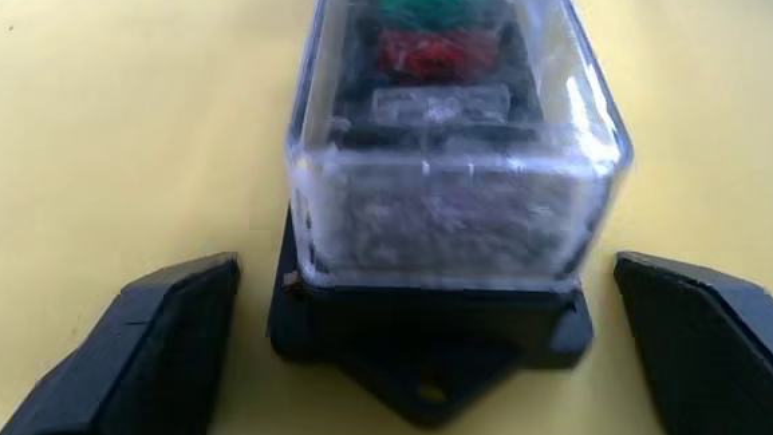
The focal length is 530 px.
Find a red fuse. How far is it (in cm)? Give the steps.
Position in the image: (453, 55)
Opposite edges: (379, 57), (496, 55)
Size in pixels = √((496 - 379)² + (57 - 55)²) = 117 px
Actual size ≈ 1.8 cm
Distance = focal length × actual size / size in pixels = 530 × 1.8 / 117 = 8.2 cm
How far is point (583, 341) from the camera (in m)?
0.084
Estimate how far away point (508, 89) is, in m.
0.075
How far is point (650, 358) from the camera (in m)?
0.086
